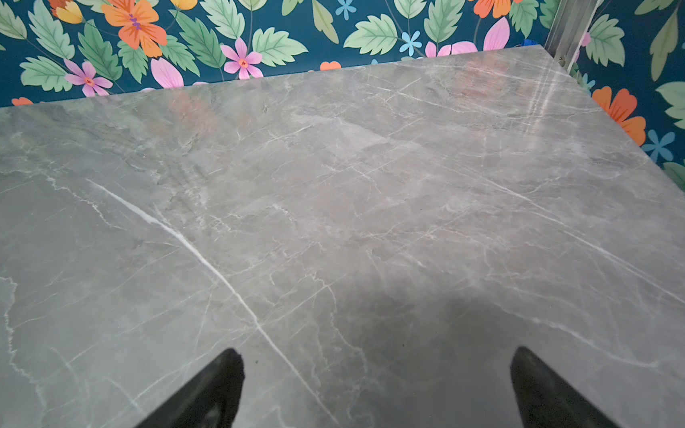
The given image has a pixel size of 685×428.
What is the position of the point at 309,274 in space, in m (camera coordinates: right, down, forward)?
(-0.022, 0.040, 0.199)

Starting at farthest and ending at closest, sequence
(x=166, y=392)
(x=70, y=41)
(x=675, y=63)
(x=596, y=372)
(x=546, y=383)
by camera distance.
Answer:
1. (x=70, y=41)
2. (x=675, y=63)
3. (x=166, y=392)
4. (x=596, y=372)
5. (x=546, y=383)

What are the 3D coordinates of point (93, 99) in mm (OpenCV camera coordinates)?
(-368, -161, 445)

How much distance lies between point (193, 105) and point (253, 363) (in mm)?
341

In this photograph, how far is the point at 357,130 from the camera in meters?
0.29

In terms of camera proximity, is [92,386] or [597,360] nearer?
[597,360]

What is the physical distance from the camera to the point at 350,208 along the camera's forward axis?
0.23m

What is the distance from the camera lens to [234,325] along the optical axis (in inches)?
7.37

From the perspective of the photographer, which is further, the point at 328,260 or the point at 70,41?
the point at 70,41

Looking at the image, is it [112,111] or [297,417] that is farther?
[112,111]

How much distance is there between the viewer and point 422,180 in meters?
0.23

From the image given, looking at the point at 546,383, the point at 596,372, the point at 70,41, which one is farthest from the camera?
the point at 70,41

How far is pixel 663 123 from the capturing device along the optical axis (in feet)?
0.73

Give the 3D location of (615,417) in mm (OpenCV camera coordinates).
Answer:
(133, 94, 120)

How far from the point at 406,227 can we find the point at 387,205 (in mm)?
25

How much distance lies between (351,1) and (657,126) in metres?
0.35

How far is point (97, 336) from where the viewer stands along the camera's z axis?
0.666 feet

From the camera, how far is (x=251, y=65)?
40.0 centimetres

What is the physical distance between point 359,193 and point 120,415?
0.647ft

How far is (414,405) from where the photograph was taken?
0.14m

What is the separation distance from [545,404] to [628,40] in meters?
0.37

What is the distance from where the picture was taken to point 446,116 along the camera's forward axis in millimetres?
279

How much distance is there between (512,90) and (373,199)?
0.718 feet
